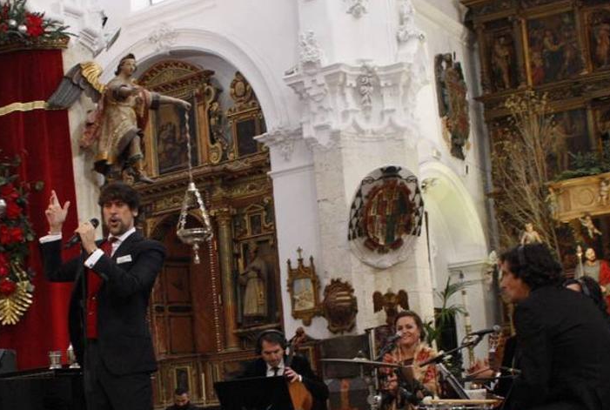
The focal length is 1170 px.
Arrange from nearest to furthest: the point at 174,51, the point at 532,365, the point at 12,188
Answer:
the point at 532,365 → the point at 12,188 → the point at 174,51

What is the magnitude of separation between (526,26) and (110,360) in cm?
1973

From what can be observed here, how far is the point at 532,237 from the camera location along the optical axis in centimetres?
1998

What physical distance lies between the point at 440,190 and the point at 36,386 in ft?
51.6

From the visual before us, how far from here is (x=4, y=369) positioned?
766 centimetres

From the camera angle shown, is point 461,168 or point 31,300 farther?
point 461,168

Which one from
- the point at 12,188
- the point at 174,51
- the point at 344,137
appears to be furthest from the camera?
the point at 174,51

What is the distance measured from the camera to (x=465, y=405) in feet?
19.3

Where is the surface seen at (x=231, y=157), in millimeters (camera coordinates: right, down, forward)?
(-1362, -862, 21532)

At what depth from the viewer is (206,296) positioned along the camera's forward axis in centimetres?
2245

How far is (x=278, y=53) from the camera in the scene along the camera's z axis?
19.6 metres

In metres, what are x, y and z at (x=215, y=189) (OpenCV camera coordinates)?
(-1.66, -0.29, 21.68)

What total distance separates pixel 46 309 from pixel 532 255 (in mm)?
5824

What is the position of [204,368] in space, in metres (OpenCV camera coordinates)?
(-1.88, 3.05, 21.65)

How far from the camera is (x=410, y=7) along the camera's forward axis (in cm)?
1842

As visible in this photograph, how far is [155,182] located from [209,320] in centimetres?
284

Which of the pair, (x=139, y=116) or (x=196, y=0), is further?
(x=196, y=0)

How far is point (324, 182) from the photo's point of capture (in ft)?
58.9

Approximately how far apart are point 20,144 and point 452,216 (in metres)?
13.7

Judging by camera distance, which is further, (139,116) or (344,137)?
(344,137)

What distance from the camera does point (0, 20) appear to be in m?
10.2

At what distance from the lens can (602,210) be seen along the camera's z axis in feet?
70.4

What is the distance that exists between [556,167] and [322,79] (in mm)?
7187
